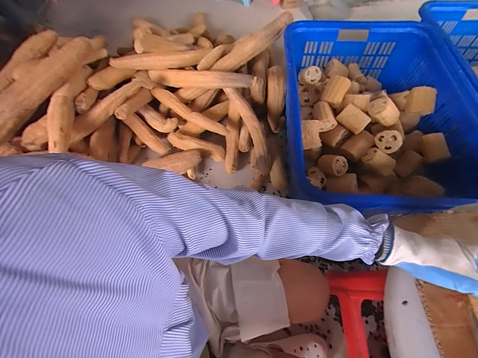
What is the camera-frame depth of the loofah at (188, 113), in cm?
101.2
